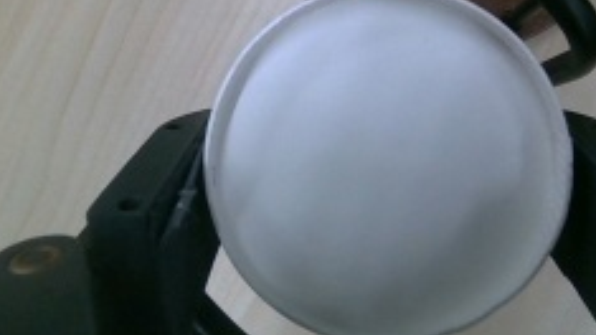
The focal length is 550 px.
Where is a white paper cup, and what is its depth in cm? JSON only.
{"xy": [389, 161], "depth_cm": 8.1}
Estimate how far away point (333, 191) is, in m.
0.08
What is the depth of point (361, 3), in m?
0.08
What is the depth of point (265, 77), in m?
0.08
